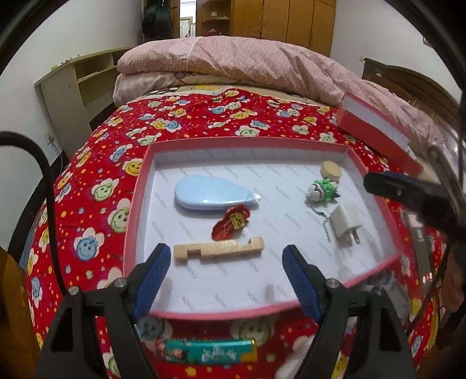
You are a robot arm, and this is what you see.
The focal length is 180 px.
<question>In the photo, is the green toy keychain at (322, 191) further right or further left than the light blue flat case at (210, 195)?</question>
<answer>right</answer>
<question>Does moving the notched wooden block at (218, 251) to where the round wooden disc at (331, 170) is mean moving it farther from the camera or closer to the camera?</question>
<answer>farther</answer>
<question>If the green toy keychain at (322, 191) were picked up and set down at the red charm at (231, 223), which way would it have moved across the image: left or right?</question>
<answer>left</answer>
<question>Does the white charger plug at (347, 223) appear to the left or to the right of the red charm at (231, 223) in the frame?</question>
<answer>right</answer>
<question>What horizontal direction, left or right, takes the white charger plug at (347, 223) to the shallow pink-rimmed box at (250, 143) in this picture?</question>
<answer>left</answer>
<question>Find the light blue flat case at (210, 195) in the image. Is the round wooden disc at (331, 170) to the right or left of it?</question>
<answer>right</answer>
<question>Given the round wooden disc at (331, 170), is the notched wooden block at (218, 251) left or right of it in the image?</question>
<answer>left</answer>
